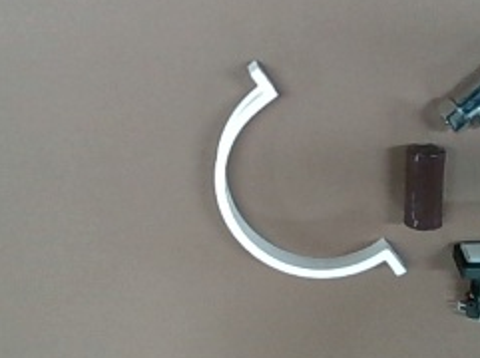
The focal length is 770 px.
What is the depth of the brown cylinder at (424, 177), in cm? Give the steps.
Real size ≈ 6.5 cm
Edge pixels: (422, 229), (426, 144)
Size in pixels = √((426 − 422)² + (229 − 144)²) = 85 px
Distance = focal length × real size ÷ size in pixels = 770 × 6.5 ÷ 85 = 58.9 cm
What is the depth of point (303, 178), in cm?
60.2
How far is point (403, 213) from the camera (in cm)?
60.9
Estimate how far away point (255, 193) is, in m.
0.61
